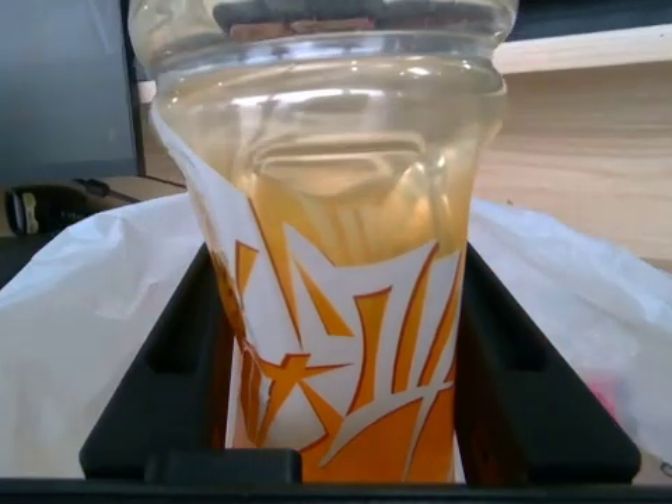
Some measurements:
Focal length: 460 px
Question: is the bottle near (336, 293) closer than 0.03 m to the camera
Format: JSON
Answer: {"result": false}

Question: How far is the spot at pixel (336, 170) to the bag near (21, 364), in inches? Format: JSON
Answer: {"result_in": 4.3}

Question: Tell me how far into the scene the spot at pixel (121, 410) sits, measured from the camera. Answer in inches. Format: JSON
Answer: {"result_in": 2.7}

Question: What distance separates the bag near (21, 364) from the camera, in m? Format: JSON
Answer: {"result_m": 0.119}

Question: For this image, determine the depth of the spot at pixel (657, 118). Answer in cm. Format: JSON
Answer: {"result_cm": 36.7}

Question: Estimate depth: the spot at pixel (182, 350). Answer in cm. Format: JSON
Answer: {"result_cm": 8.3}

